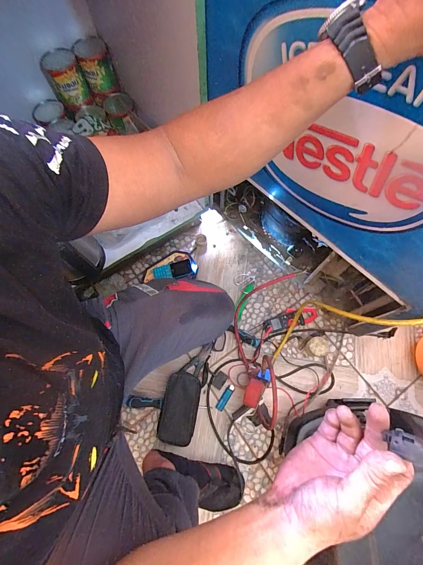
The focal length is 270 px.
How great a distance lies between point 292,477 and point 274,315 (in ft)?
2.084

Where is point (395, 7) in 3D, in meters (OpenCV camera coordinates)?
(0.152, -0.227, 0.223)

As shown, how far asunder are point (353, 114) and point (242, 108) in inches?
7.14

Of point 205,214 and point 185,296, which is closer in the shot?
point 185,296

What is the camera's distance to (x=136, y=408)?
81.0 cm

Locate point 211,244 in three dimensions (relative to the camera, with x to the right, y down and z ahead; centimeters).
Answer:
(0.0, -13.7, 97.8)

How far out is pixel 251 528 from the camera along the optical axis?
268mm

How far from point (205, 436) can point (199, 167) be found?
2.427 feet

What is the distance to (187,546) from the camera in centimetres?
27.7

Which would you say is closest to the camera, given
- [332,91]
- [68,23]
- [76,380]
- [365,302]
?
[332,91]

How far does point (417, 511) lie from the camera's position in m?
0.495

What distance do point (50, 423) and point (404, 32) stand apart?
45.6 centimetres

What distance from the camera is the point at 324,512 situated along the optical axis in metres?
0.236

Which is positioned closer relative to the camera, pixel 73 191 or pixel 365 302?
pixel 73 191

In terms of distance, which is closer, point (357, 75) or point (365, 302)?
point (357, 75)

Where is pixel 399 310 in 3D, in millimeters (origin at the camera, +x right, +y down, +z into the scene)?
(395, 59, 563)

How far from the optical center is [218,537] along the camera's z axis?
274 millimetres

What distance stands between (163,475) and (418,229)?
0.711m

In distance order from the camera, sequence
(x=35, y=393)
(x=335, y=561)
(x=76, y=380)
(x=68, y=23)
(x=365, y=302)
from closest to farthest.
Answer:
1. (x=35, y=393)
2. (x=76, y=380)
3. (x=335, y=561)
4. (x=365, y=302)
5. (x=68, y=23)

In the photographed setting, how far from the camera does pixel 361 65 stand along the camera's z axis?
0.801 ft

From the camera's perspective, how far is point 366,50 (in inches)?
9.37

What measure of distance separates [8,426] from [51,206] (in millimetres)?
177

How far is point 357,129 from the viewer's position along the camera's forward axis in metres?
0.373
